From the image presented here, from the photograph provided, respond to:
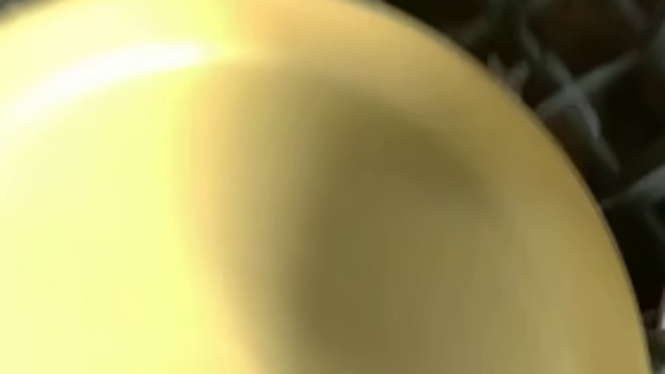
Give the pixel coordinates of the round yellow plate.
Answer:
(140,271)

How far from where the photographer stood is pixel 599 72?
256 mm

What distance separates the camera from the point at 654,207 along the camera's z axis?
24.1 centimetres

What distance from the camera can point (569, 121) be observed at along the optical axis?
0.25 meters

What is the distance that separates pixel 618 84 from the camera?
0.26 metres

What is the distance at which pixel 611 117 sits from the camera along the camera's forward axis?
0.26 metres

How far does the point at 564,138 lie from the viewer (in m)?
0.26

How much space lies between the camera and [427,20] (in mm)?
272

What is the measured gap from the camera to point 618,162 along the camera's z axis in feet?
0.82
